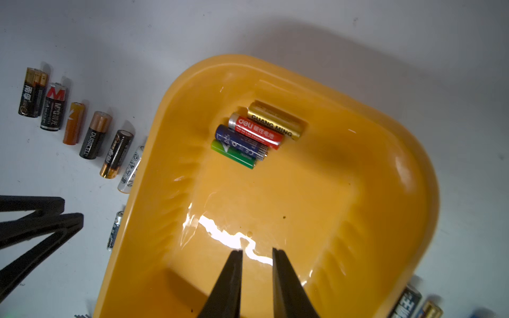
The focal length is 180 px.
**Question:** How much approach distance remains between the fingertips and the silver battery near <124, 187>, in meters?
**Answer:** 0.091 m

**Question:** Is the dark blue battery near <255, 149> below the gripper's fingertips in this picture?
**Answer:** no

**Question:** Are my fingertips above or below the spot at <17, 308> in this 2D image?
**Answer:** above

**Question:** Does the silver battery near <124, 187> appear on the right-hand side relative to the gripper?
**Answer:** no

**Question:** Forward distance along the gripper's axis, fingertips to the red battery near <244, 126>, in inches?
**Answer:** 3.2 in

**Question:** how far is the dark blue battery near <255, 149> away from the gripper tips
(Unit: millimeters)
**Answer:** 79 mm

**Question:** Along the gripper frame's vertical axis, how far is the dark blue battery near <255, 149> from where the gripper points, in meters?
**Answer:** 0.027 m up

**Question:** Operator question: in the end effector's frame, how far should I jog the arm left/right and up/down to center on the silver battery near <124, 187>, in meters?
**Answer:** 0.137 m left, then 0.021 m down

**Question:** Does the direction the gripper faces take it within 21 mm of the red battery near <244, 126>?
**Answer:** no

